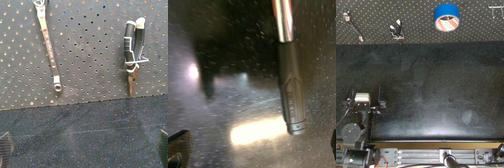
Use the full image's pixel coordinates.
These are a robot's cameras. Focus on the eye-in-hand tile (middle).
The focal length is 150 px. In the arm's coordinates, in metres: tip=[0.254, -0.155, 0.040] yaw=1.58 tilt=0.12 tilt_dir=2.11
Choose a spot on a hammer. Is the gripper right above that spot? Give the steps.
Hammer: pixel (290, 88)
Going straight down, the gripper lands at: (258, 100)
Gap right in the picture ≈ 0.027 m
Gap up in the picture ≈ 0.014 m
Picture right, in the arm's axes = (cos(yaw), sin(yaw)) = (cos(1.58), sin(1.58)) = (-0.009, 1.000)
Picture up, in the arm's axes = (-sin(yaw), cos(yaw)) = (-1.000, -0.009)
Move = gap right * picture right + gap up * picture up = 0.027 * (-0.009, 1.000) + 0.014 * (-1.000, -0.009) = (-0.014, 0.027) m
New position = tip + move = (0.254, -0.155) + (-0.014, 0.027) = (0.240, -0.128) m
Length of the move = sqrt((-0.014)^2 + 0.027^2) = 0.030 m
Lined up (within 0.02 m)? 0.030 >= 0.02, so no
